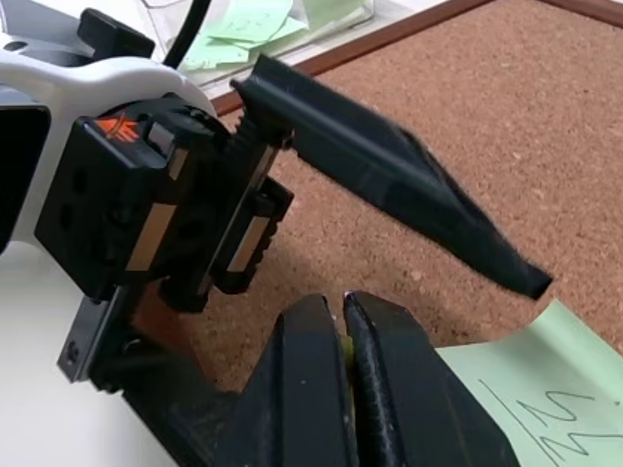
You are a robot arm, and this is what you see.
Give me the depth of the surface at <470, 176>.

236 millimetres.

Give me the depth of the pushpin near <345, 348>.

80 millimetres.

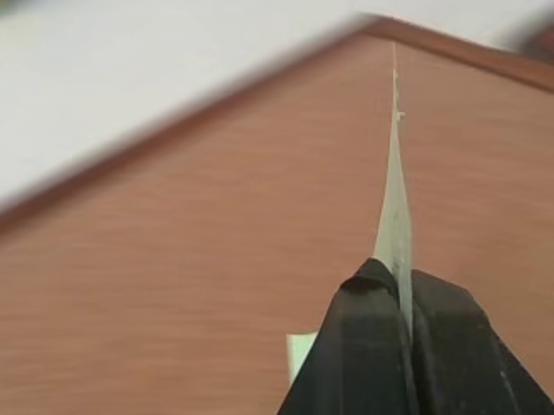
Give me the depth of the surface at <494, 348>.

71 millimetres.

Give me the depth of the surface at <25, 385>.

199 millimetres.

